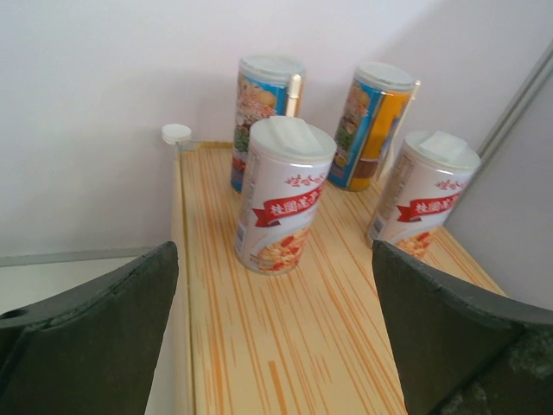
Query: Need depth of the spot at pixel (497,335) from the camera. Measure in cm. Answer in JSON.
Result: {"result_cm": 6.4}
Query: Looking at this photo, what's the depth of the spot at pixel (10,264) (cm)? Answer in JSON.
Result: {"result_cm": 58.0}
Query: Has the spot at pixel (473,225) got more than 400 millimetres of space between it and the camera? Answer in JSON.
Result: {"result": true}
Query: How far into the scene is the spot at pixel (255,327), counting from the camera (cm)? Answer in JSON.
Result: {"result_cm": 25.2}
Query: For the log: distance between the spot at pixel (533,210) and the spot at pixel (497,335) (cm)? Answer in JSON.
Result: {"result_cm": 85.8}
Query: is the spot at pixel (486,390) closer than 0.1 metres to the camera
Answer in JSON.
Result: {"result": true}
